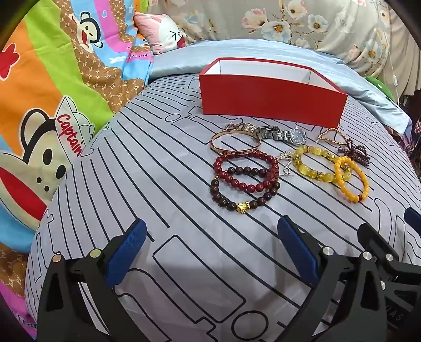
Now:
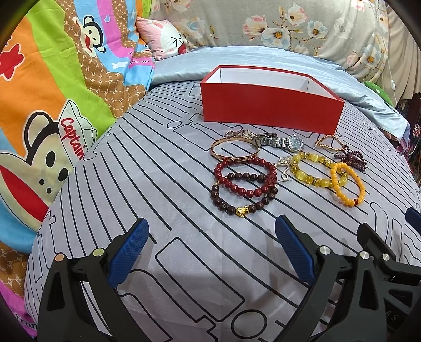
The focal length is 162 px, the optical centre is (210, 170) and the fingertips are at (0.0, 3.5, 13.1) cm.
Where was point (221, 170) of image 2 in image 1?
[221, 164]
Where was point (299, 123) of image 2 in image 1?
[301, 116]
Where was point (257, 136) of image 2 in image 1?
[258, 129]
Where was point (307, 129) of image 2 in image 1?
[309, 122]
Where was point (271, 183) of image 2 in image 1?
[274, 178]
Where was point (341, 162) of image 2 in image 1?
[345, 156]
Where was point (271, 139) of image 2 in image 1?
[272, 132]
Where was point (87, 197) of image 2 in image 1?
[84, 194]
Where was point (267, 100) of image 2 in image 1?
[268, 93]
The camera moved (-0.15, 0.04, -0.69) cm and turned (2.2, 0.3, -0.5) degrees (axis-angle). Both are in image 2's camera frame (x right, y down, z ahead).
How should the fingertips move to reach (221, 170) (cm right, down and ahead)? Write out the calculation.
In image 1: (221, 164)
Lens distortion: small
Without the rotation = (221, 164) rotated by (-2.2, -0.3, 0.5) degrees = (220, 170)
Parallax in x = 220 - 221 = -1 px, too small to triangulate
Depth by eye ≈ 18.2 cm
Right of the camera = (x - centre x) · depth / focal length = (221 - 210) · 18.2 / 162 = 1.2 cm
Down from the camera = (y - centre y) · depth / focal length = (170 - 170) · 18.2 / 162 = 0.0 cm
Offset = (right, down, depth) - fingertips = (1.2, 0.0, 18.2) - (0.0, 3.5, 13.1) = (1.2, -3.5, 5.1) cm
Between the fingers? no
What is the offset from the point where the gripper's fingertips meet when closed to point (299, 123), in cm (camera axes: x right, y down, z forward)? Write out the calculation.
In image 1: (301, 116)
Lens distortion: too large to triangulate
Depth by eye ≈ 21.6 cm
Right of the camera ≈ 13.6 cm
Down from the camera ≈ -7.4 cm
Offset = (right, down, depth) - fingertips = (13.6, -7.4, 21.6) - (0.0, 3.5, 13.1) = (13.6, -10.9, 8.5) cm
Between the fingers? no
